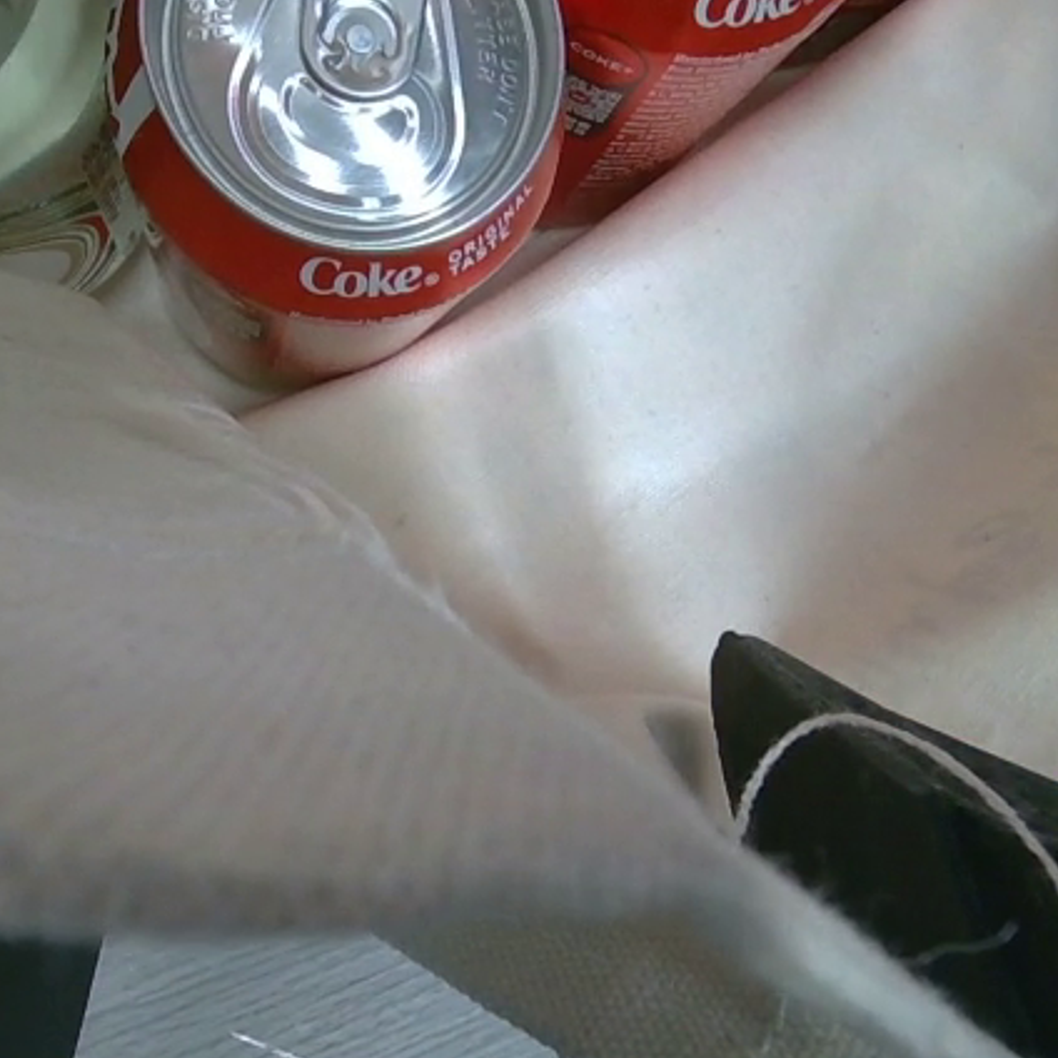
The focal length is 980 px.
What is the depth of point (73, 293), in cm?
22.6
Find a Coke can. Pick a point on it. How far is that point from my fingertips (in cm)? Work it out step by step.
Where the fingertips would meet: at (435, 647), depth ≈ 14.9 cm
Coke can: at (303, 158), depth ≈ 14.5 cm
Ahead = object depth - fingertip depth = 14.5 - 14.9 = -0.4 cm
Right of the fingertips ≈ -2.0 cm
Down from the fingertips ≈ -7.3 cm
Straight-line distance = sqrt(ahead^2 + right^2 + down^2) = sqrt((-0.4)^2 + (-2.0)^2 + (-7.3)^2) = 7.6 cm
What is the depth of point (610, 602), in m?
0.25
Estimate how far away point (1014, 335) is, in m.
0.27
